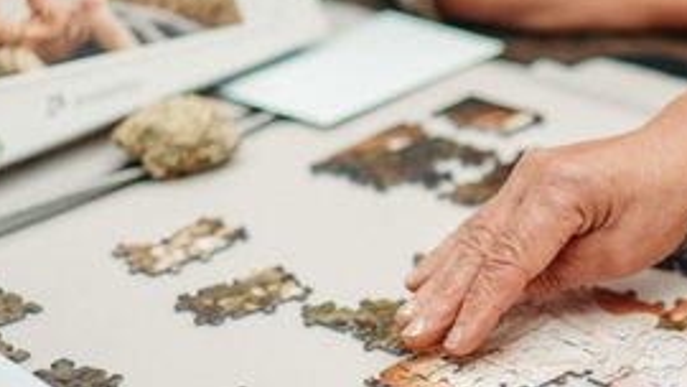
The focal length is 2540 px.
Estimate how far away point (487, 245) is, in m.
1.25
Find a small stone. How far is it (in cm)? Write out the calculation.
Pixel: (179, 136)
Edges: (113, 141), (237, 133)
Size in pixels = √((237 − 113)² + (141 − 133)²) = 124 px
True size ≈ 6.8 cm
Depth = focal length × true size / size in pixels = 2540 × 6.8 / 124 = 139.3 cm
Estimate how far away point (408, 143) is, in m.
1.41
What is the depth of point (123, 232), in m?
1.33
